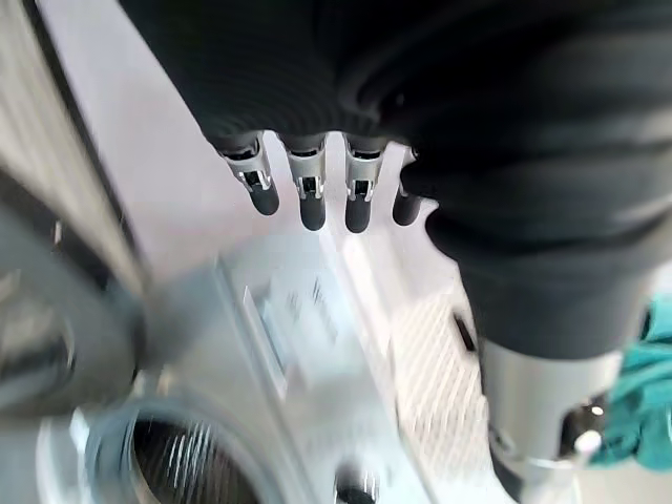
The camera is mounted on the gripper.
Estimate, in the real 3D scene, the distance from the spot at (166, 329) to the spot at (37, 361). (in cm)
Approximately 12.1 centimeters.
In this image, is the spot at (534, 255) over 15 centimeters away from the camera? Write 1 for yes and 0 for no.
0
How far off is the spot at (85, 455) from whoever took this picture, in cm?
Approximately 46.3 centimeters.
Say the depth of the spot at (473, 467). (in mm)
Approximately 373 millimeters.
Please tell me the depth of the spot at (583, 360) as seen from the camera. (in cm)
Approximately 9.5 centimeters.
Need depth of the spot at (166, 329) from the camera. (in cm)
Approximately 39.7 centimeters.
